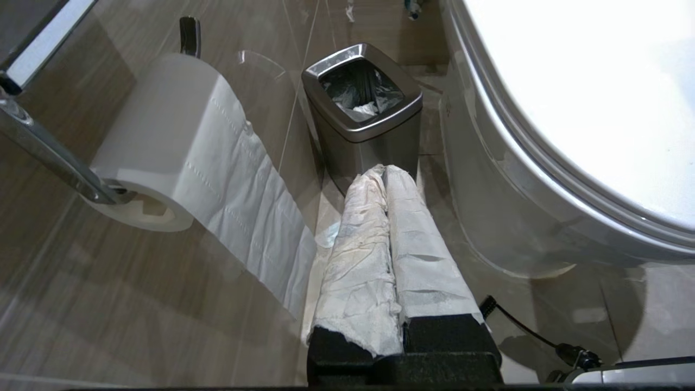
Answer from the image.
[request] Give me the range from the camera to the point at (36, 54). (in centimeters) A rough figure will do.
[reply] Approximately 10 cm.
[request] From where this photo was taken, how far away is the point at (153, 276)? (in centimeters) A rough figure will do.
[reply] About 30 cm.
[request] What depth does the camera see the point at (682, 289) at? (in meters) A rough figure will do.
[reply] 0.68 m.
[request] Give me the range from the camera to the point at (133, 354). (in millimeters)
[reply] Roughly 280 mm.
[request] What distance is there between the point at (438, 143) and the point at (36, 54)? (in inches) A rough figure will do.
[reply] I'd say 36 in.
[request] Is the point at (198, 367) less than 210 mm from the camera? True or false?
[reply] false
